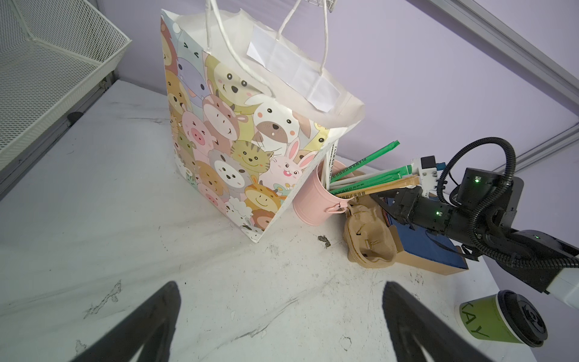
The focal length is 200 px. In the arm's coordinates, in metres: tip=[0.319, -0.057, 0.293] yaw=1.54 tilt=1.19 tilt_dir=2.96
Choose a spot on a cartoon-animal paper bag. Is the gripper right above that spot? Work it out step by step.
Cartoon-animal paper bag: at (234, 141)
Spot straight below the gripper: (211, 341)
Offset right in the image ~ -0.033 m, after correcting for the viewing angle (in raw pixels, the point is right of the landing spot)
Offset up in the image ~ 0.165 m
Image right, in the arm's axes = (cos(yaw), sin(yaw)) = (cos(1.54), sin(1.54)) = (0.031, 1.000)
Image up, in the arm's axes = (-sin(yaw), cos(yaw)) = (-1.000, 0.031)
Move = offset right * image right + offset up * image up = -0.033 * (0.031, 1.000) + 0.165 * (-1.000, 0.031) = (-0.166, -0.028) m
Goal = tip + move = (0.319, -0.057) + (-0.166, -0.028) = (0.153, -0.085) m
Distance to move = sqrt((-0.166)**2 + (-0.028)**2) = 0.168 m
Lined up (within 0.02 m)? 0.168 >= 0.02, so no
